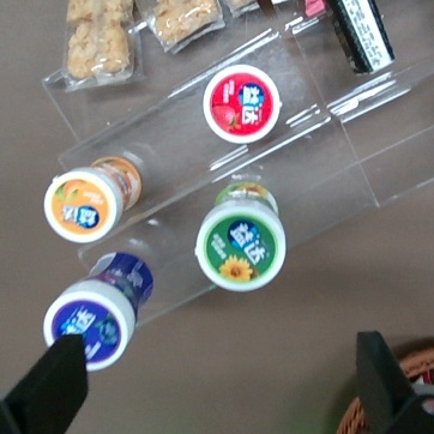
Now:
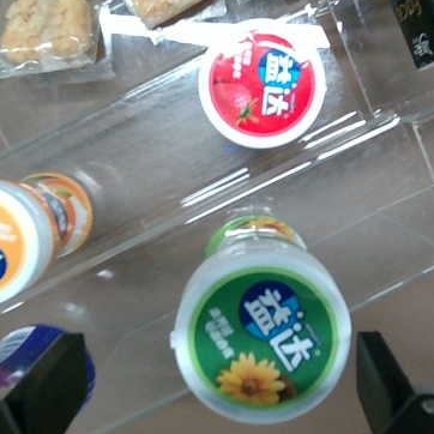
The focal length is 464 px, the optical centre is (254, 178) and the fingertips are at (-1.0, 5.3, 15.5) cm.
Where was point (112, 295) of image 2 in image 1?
[158, 233]
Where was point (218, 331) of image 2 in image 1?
[218, 245]
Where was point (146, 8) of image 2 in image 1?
[166, 34]
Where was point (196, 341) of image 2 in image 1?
[207, 251]
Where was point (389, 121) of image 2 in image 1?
[324, 119]
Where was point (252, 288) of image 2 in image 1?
[233, 223]
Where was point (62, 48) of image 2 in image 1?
[110, 68]
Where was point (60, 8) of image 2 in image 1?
[106, 39]
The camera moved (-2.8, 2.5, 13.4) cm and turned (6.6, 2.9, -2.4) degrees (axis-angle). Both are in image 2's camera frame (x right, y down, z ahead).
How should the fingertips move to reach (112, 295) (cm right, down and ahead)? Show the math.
In image 1: (158, 233)
Lens distortion: small
With the camera's turn undone = (158, 233) rotated by (-6.6, -2.9, 2.4) degrees = (128, 284)
Shift in x = 128 − 112 = 16 px
Pixels from centre = 128 − 254 = -126 px
Depth = (focal length × move right − pixels from centre × move ahead) / shift = (464 × (-2.8) − (-126) × 13.4) / 16 = (-1299.2 − (-1688.4)) / 16 = 389.2 / 16 = 24.3 cm
Right of the camera = (x − centre x) × depth / focal length = (112 − 254) × 24.3 / 464 = -7.4 cm
Down from the camera = (y − centre y) × depth / focal length = (295 − 178) × 24.3 / 464 = 6.1 cm
Offset = (right, down, depth) − fingertips = (-7.4, 6.1, 24.3) − (-1.0, 5.3, 15.5) = (-6.4, 0.8, 8.8) cm
Between the fingers? no
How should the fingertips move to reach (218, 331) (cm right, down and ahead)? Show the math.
In image 1: (218, 245)
Lens distortion: small
With the camera's turn undone = (218, 245) rotated by (-6.6, -2.9, 2.4) degrees = (189, 299)
Shift in y = 299 − 331 = -32 px
Pixels from centre = 299 − 178 = 121 px
Depth = (focal length × move down − pixels from centre × move ahead) / shift = (464 × 2.5 − 121 × 13.4) / (-32) = (1160 − 1621.4) / (-32) = -461.4 / (-32) = 14.4 cm
Right of the camera = (x − centre x) × depth / focal length = (218 − 254) × 14.4 / 464 = -1.1 cm
Down from the camera = (y − centre y) × depth / focal length = (331 − 178) × 14.4 / 464 = 4.7 cm
Offset = (right, down, depth) − fingertips = (-1.1, 4.7, 14.4) − (-1.0, 5.3, 15.5) = (-0.1, -0.6, -1.1) cm
Between the fingers? yes
